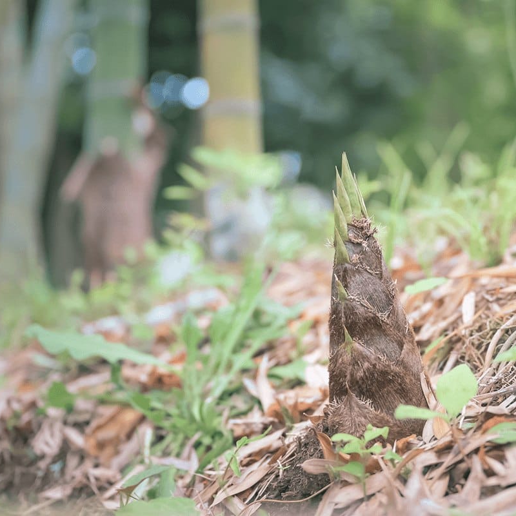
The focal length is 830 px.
What is the distance between the camera and the point at [364, 415]? I need it in centimeters. Number only. Answer: 56.3
Depth estimate for the green leaf near [88, 347], please. I need it in centimeters. Number only. Answer: 72.1
Give the depth of the point at [364, 412] relative to the camera. I need it in centimeters. Number only. Answer: 56.3
Tell me if the point at [346, 327] is farther away than the point at [115, 420]. Answer: no
Measure the point at [364, 412] to the green leaf near [88, 347], straight line. I need it in centimeters. Number only. Answer: 28.7
